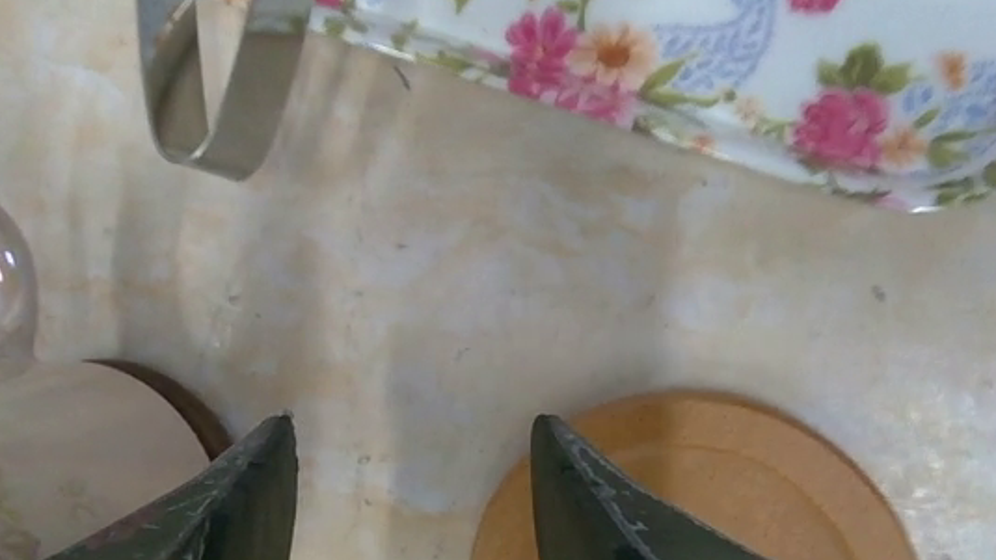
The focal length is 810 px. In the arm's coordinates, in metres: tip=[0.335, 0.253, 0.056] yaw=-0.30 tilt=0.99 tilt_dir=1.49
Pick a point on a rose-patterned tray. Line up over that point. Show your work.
Rose-patterned tray: pixel (833, 25)
Spot straight below the gripper: (466, 427)
Offset right in the picture ≈ 0.077 m
Offset up in the picture ≈ 0.082 m
Picture right, in the arm's axes = (cos(yaw), sin(yaw)) = (cos(-0.30), sin(-0.30)) = (0.955, -0.296)
Picture up, in the arm's axes = (-sin(yaw), cos(yaw)) = (0.296, 0.955)
Move = offset right × picture right + offset up × picture up = 0.077 × (0.955, -0.296) + 0.082 × (0.296, 0.955) = (0.098, 0.056) m
Target = tip + move = (0.335, 0.253) + (0.098, 0.056) = (0.433, 0.309) m
Distance to move = √(0.098² + 0.056²) = 0.113 m
Lined up already (within 0.02 m)? 0.113 ≥ 0.02, so no
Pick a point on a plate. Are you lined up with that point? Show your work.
Plate: pixel (712, 449)
Spot straight below the gripper: (466, 427)
Offset right in the picture ≈ 0.052 m
Offset up in the picture ≈ -0.004 m
Picture right, in the arm's axes = (cos(yaw), sin(yaw)) = (cos(-0.30), sin(-0.30)) = (0.955, -0.296)
Picture up, in the arm's axes = (-sin(yaw), cos(yaw)) = (0.296, 0.955)
Move = offset right × picture right + offset up × picture up = 0.052 × (0.955, -0.296) + (-0.004) × (0.296, 0.955) = (0.048, -0.019) m
Target = tip + move = (0.335, 0.253) + (0.048, -0.019) = (0.383, 0.234) m
Distance to move = √(0.048² + (-0.019)²) = 0.052 m
Lined up (within 0.02 m)? 0.052 ≥ 0.02, so no
